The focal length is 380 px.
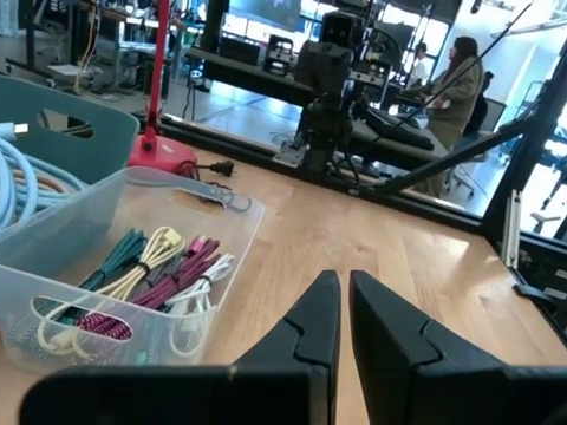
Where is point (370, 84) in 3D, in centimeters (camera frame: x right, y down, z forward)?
(12.7, -18.6, 54.9)

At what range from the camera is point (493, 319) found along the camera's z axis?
0.446 meters

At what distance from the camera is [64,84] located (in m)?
3.931

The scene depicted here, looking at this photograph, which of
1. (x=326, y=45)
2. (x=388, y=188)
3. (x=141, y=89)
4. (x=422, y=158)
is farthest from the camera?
(x=141, y=89)

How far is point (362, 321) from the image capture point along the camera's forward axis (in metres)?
0.087

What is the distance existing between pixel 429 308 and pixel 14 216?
1.327 ft

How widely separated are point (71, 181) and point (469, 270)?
1.750 feet

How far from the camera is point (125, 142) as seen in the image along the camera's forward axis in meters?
0.394

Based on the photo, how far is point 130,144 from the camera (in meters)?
0.387

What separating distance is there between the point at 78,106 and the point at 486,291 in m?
0.548

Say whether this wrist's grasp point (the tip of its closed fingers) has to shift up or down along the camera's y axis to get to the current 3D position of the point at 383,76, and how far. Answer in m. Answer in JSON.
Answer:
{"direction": "up", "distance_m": 0.220}

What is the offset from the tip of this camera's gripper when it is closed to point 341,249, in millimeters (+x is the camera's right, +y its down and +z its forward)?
(62, 30, 401)

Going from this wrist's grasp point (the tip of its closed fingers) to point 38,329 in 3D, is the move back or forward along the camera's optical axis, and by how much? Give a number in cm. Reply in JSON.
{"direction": "forward", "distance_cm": 13.2}

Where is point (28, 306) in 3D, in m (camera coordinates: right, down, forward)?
(-0.148, 0.055, 0.230)

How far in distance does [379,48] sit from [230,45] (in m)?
0.616

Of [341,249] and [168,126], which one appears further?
[168,126]

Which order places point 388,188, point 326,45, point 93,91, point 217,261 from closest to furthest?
point 217,261
point 326,45
point 388,188
point 93,91

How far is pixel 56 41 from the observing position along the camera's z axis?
424.3 centimetres

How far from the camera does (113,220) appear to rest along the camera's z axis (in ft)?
1.421

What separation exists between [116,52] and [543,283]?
5.051 m

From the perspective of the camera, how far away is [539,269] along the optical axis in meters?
0.712

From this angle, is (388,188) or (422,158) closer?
(388,188)

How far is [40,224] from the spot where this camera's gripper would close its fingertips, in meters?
0.250

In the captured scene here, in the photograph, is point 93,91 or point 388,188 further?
point 93,91

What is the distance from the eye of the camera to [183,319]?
0.756 ft

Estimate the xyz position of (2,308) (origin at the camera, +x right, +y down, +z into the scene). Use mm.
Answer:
(-167, 58, 237)

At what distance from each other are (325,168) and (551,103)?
40.4cm
